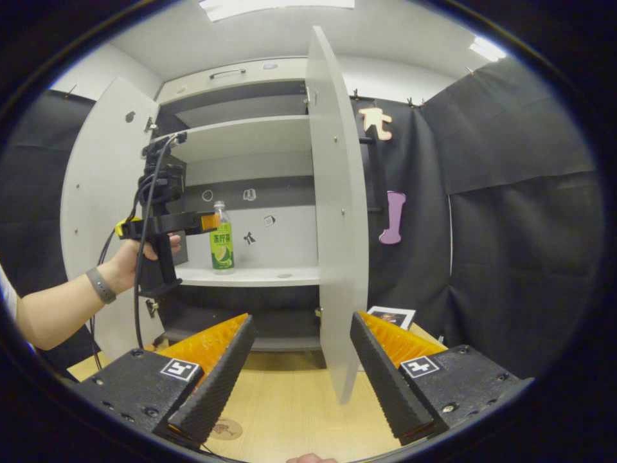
How far does the camera sit from the spot at pixel x=306, y=219? Answer in a sentence.
Relative to the camera, the spot at pixel x=306, y=219 sits at a depth of 67.4 cm.

What's the additional depth of the spot at pixel x=432, y=299 compared with the spot at pixel x=178, y=327? Answer in a sentence.
The depth of the spot at pixel x=432, y=299 minus the depth of the spot at pixel x=178, y=327 comes out to 46.3 cm.

Compared with the spot at pixel x=247, y=249, is the bottle located at x=221, y=240 farther from the camera?
No

Could you estimate how far the spot at pixel x=289, y=118 is from the camera? Answer in a sentence.
The spot at pixel x=289, y=118 is at a depth of 44.9 cm.

Am I right that the spot at pixel x=206, y=321 is closer to the camera than the spot at pixel x=396, y=132, or not?
Yes

What is the distance between the bottle located at x=221, y=240 and the spot at pixel x=178, y=327, measured point to point? Answer in a sentence.
In the real scene, the bottle located at x=221, y=240 and the spot at pixel x=178, y=327 are separated by 34.8 cm, point to point.

The spot at pixel x=432, y=299 to the spot at pixel x=396, y=132, how far? Reply in plain English.
Straight-line distance, the spot at pixel x=432, y=299 to the spot at pixel x=396, y=132: 106.1 cm.

